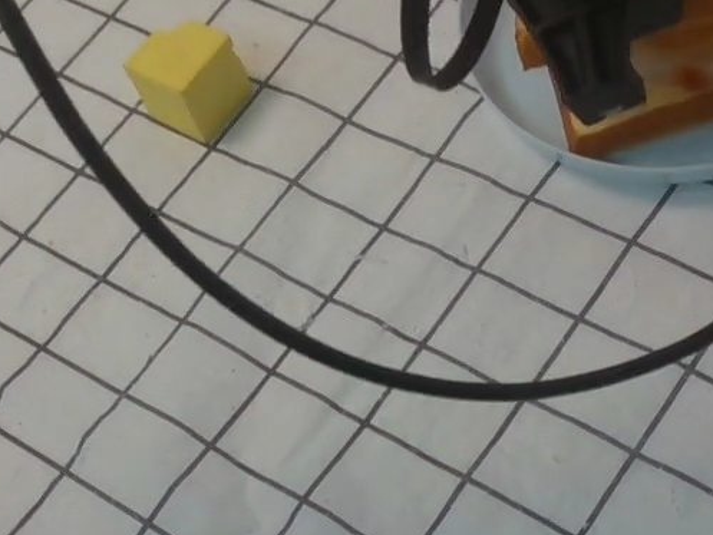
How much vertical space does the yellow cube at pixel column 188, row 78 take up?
0.035 m

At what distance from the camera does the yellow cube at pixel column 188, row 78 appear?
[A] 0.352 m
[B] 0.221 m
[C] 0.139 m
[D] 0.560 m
D

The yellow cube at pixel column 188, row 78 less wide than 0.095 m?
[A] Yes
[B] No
A

